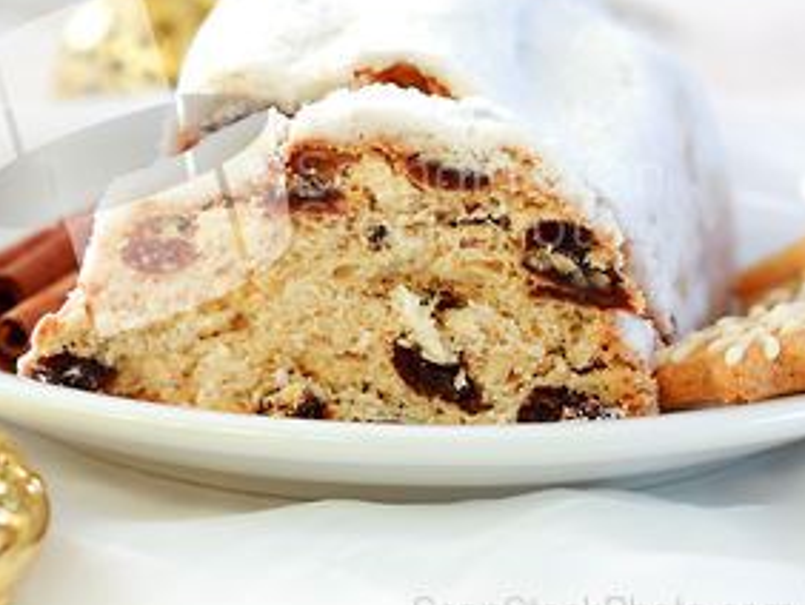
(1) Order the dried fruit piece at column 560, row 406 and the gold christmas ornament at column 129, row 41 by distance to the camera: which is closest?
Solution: the dried fruit piece
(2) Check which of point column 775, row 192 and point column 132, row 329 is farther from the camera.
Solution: point column 775, row 192
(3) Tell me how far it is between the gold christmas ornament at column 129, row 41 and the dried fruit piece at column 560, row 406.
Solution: about 0.190 meters
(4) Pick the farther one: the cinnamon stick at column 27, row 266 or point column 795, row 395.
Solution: the cinnamon stick at column 27, row 266
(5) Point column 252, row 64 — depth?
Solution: about 0.350 meters
